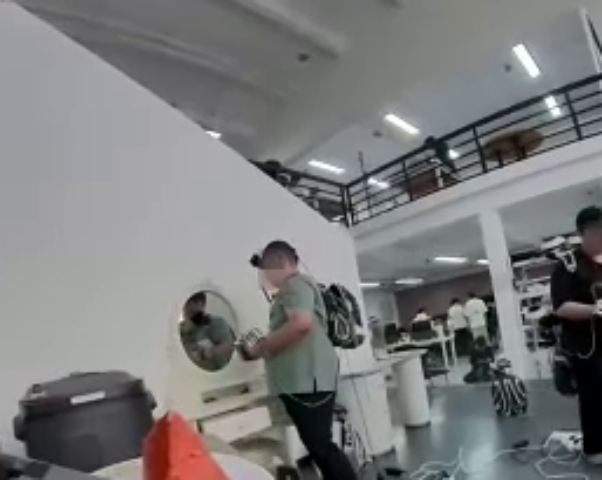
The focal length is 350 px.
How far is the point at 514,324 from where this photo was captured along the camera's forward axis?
358.0cm

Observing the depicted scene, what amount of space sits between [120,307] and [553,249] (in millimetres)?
4197

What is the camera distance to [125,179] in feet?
7.951

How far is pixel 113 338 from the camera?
203.3 cm

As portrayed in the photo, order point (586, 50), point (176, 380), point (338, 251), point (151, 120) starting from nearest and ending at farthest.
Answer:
point (176, 380) → point (151, 120) → point (338, 251) → point (586, 50)

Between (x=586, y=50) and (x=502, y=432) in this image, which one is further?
(x=586, y=50)

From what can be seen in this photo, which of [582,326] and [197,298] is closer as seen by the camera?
[582,326]

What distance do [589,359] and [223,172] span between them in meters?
2.909

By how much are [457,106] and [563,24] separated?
2.662 m

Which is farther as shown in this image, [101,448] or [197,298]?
[197,298]

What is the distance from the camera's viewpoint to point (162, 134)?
8.953 ft

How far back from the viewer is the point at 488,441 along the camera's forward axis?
83.16 inches

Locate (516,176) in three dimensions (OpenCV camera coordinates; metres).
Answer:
(2.537, -0.866, 3.796)

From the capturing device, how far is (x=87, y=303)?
6.588ft

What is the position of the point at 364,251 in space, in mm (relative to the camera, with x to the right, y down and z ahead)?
(1019, 175, 5732)

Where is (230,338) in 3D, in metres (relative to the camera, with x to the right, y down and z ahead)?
(-0.529, 0.698, 2.545)

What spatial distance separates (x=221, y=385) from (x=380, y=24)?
5914 millimetres

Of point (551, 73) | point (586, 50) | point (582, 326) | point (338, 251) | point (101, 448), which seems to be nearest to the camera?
point (101, 448)

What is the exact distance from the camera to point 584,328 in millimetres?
1422

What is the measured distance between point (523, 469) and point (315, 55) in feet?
22.027

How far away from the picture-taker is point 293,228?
10.912 feet

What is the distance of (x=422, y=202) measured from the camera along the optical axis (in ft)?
15.841

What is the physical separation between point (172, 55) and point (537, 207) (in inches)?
237.91
